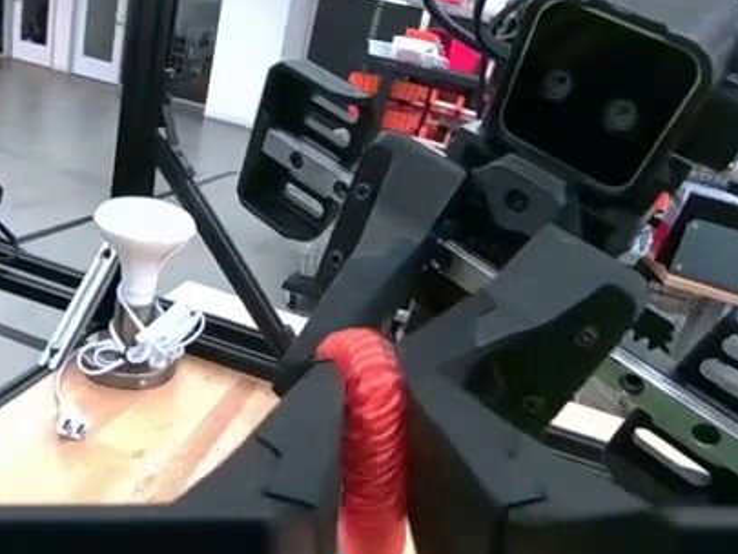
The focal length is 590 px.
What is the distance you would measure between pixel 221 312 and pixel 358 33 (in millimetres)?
3324

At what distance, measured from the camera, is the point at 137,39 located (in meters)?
0.55

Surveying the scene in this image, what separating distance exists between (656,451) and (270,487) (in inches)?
5.94

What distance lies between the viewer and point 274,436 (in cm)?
7.2

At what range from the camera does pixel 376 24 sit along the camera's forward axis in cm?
361.4

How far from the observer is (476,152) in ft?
0.60

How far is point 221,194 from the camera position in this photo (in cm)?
387.7

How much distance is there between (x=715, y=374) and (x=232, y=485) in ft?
0.47

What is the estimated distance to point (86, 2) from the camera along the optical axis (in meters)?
5.13

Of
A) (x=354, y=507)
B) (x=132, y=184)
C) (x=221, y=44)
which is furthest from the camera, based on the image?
(x=221, y=44)

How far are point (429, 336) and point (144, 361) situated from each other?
0.49m

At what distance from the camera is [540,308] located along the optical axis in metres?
0.14

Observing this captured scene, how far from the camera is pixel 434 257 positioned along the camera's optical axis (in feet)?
0.59

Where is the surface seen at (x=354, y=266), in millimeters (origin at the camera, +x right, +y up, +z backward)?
(-4, 2, -145)

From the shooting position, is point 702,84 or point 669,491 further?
point 669,491

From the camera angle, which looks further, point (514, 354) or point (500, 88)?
point (500, 88)

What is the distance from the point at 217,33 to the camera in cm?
506.1

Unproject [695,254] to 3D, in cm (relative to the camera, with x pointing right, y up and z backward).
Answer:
(106.0, 7.4, -203.6)

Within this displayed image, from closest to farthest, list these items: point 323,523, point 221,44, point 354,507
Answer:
point 323,523 < point 354,507 < point 221,44

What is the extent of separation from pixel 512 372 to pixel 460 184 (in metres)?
0.05

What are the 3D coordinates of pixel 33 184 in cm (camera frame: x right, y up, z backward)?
(-201.1, 55.4, -331.7)

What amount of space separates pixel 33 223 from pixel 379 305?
3.23 meters

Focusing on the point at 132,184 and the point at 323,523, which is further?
the point at 132,184
